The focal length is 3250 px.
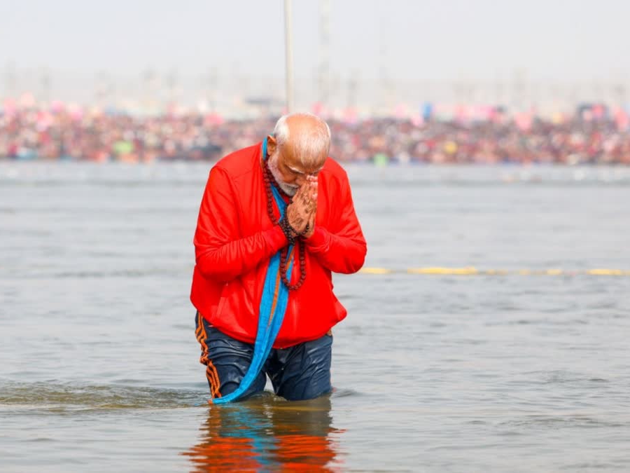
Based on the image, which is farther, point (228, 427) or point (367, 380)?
point (367, 380)

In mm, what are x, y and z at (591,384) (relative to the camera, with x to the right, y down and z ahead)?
(1649, 882, 19410)

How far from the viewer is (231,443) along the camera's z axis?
48.4 feet

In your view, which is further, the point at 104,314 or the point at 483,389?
the point at 104,314

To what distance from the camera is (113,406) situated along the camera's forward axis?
57.5ft

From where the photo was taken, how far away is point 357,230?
13956mm

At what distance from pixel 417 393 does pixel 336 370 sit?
2536 mm

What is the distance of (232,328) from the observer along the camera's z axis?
13942 mm

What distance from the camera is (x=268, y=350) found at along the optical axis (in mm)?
14053

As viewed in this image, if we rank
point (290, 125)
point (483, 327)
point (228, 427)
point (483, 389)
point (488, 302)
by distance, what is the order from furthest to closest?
point (488, 302) → point (483, 327) → point (483, 389) → point (228, 427) → point (290, 125)

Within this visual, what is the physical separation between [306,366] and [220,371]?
0.39m

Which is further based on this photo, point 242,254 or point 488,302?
point 488,302

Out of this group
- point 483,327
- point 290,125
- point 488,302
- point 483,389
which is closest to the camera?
point 290,125

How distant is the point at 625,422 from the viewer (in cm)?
1638

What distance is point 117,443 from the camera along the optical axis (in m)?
14.9

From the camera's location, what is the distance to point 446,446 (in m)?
14.8

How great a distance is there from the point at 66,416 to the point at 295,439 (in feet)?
7.09

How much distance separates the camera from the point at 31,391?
1876 centimetres

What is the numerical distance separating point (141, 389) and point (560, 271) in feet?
70.5

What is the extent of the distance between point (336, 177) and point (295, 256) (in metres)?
0.41

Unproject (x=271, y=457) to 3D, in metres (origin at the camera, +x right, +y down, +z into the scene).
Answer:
(-0.18, 0.95, 13.93)

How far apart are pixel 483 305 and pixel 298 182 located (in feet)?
57.3

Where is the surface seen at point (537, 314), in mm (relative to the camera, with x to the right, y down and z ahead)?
(1975, 691, 28883)
